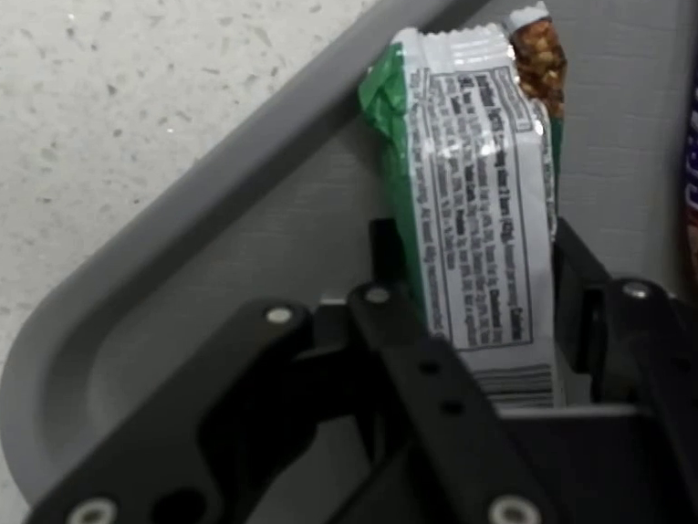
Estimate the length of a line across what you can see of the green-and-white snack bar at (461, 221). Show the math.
Physical span ≈ 3.5 cm
Edge pixels: (401, 239), (555, 195)
Span in the image = √((555 − 401)² + (239 − 195)²) = 160 px
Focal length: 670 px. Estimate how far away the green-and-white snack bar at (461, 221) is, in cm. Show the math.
Depth = focal length × physical span / span in the image = 670 × 3.5 / 160 = 14.7 cm
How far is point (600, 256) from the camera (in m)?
0.20
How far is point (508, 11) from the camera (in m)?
0.18
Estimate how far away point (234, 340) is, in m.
0.11
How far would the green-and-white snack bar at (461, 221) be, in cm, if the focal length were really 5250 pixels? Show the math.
Depth = focal length × physical span / span in the image = 5250 × 3.5 / 160 = 114.8 cm
